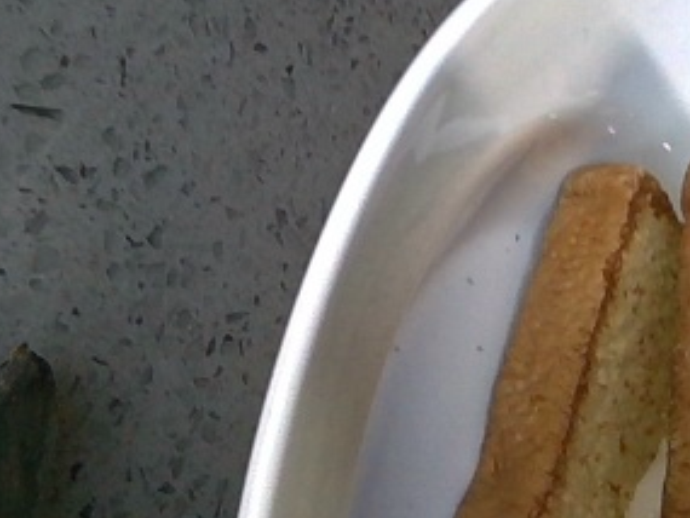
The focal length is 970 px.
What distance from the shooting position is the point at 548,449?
158 millimetres

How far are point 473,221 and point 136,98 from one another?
68 millimetres

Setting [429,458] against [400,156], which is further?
[429,458]

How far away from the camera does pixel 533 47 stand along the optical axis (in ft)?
0.432

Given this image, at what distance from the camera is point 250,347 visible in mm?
131

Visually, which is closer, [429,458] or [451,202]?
[451,202]

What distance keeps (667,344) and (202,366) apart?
8.8cm

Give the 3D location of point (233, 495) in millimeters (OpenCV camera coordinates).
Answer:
(-15, 31, 129)

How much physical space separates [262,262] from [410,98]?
37mm

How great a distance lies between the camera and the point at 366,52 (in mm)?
147

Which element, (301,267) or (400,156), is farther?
(301,267)

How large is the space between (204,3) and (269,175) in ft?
0.082

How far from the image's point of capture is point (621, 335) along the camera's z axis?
16.6 centimetres

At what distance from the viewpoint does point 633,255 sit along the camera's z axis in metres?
0.167

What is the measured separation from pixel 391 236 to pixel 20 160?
0.136 feet

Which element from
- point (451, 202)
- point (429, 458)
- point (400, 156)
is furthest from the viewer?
point (429, 458)

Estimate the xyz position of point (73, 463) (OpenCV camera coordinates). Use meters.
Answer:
(-0.031, 0.023, 0.111)

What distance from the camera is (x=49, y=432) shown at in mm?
102

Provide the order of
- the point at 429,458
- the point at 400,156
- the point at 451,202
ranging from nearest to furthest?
1. the point at 400,156
2. the point at 451,202
3. the point at 429,458

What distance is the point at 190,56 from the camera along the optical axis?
121 mm

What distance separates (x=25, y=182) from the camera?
0.344 ft

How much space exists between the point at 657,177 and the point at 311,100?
77 millimetres

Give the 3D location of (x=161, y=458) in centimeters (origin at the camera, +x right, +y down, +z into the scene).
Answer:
(-2.2, 2.4, 12.0)
